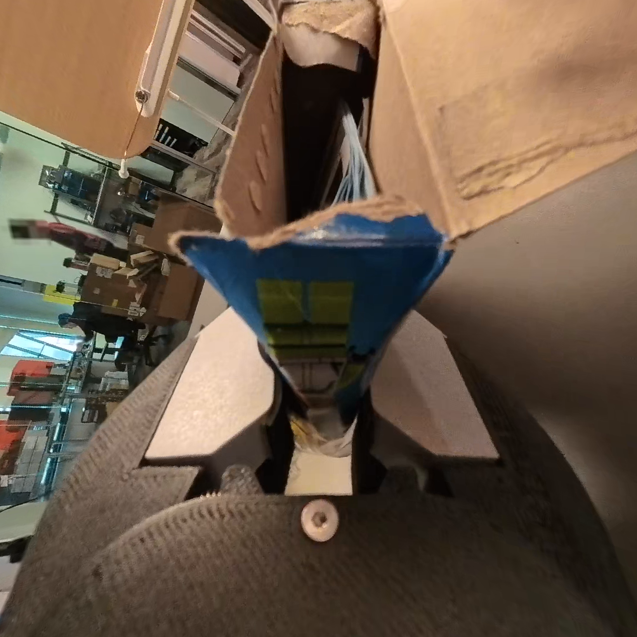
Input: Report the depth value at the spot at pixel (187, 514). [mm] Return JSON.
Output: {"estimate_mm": 52}
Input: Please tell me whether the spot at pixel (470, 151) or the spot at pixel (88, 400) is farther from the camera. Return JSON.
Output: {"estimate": "spot at pixel (88, 400)"}
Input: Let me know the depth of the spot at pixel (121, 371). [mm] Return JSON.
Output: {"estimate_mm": 4889}
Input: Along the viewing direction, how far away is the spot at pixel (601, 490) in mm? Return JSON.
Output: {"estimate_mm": 115}
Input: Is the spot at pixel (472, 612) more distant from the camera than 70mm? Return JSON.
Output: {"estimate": false}
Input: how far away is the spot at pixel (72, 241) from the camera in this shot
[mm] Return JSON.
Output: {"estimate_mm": 4372}
